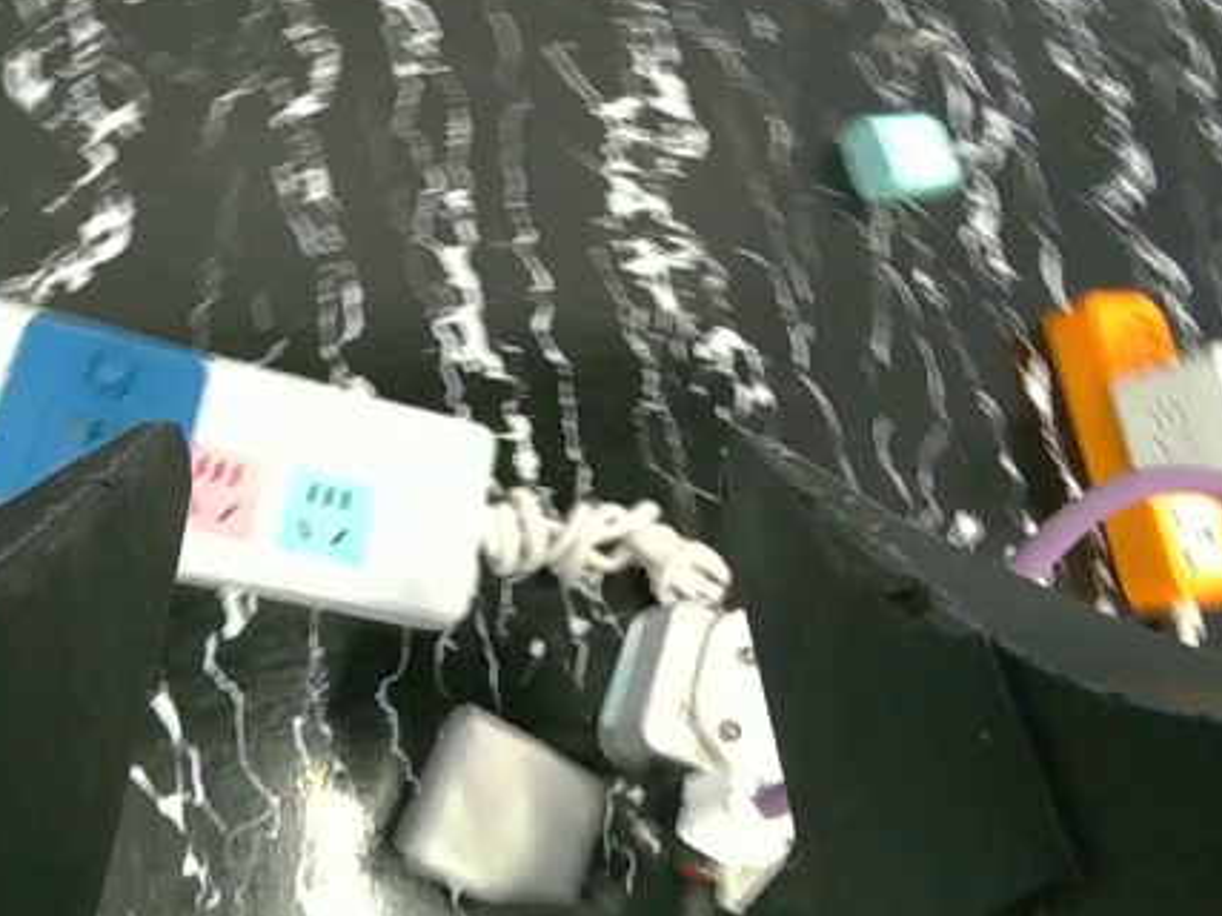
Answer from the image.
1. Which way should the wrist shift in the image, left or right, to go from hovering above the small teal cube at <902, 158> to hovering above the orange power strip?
right
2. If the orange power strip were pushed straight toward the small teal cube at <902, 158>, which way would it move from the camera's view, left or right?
left
